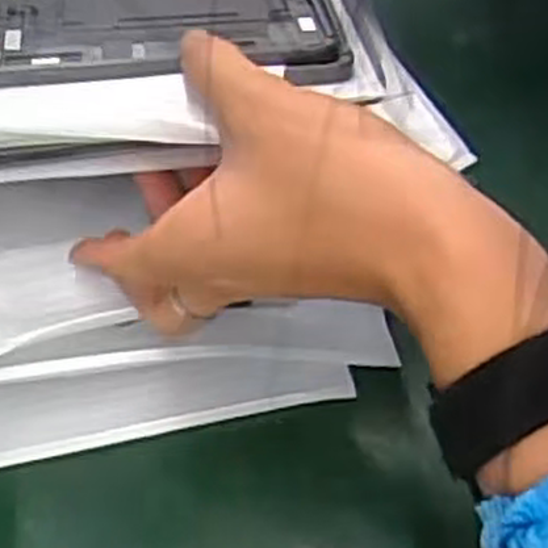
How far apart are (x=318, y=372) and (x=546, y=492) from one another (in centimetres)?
18.8

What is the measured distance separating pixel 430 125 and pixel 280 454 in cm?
15.9

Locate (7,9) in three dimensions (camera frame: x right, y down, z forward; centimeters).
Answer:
(-10.9, -10.8, 39.4)

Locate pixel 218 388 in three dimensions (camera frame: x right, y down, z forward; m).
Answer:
(-0.023, 0.048, 0.432)

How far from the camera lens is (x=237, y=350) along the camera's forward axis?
0.426 m

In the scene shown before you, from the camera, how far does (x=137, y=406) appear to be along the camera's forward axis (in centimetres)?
42.8

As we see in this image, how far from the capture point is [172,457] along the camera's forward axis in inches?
16.97

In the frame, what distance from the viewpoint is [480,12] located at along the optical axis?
580 millimetres

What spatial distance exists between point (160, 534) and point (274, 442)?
0.194ft

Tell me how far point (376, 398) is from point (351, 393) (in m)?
0.011

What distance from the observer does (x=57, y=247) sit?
42.3 centimetres

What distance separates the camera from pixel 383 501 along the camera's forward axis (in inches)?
16.50

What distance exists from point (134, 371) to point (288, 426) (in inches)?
2.78

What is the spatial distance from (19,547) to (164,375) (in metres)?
0.087

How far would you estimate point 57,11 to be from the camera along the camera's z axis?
0.394 metres

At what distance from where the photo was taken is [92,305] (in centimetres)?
40.6

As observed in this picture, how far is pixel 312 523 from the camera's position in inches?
16.39

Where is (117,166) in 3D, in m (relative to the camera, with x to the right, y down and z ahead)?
(-0.060, -0.042, 0.377)
